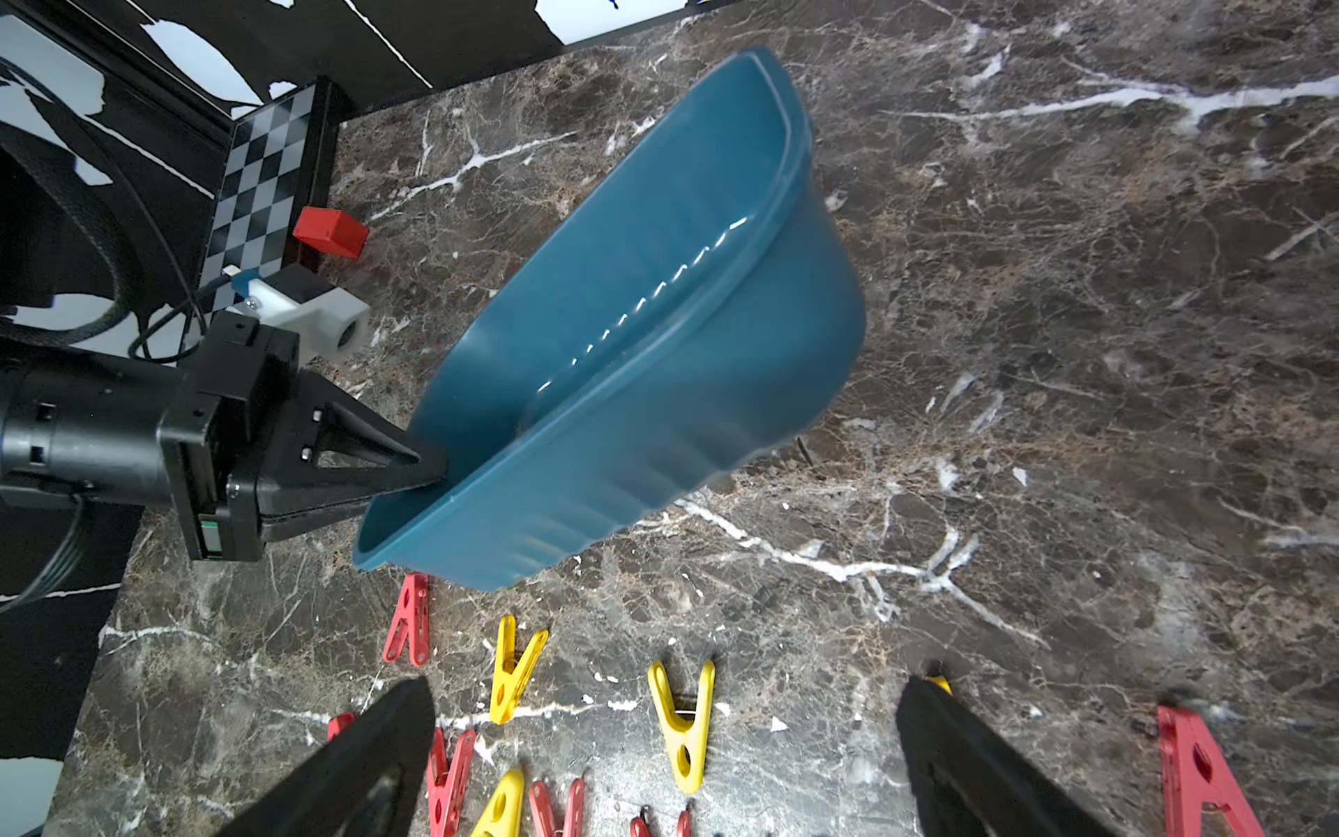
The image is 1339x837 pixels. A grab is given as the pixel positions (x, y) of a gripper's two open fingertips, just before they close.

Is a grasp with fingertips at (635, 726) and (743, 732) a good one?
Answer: Yes

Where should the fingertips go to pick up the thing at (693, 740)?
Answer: [[635, 714], [739, 719]]

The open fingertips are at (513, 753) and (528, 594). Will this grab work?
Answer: No

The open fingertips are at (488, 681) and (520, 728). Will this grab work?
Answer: Yes

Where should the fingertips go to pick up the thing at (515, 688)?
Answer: [[490, 667], [554, 672]]

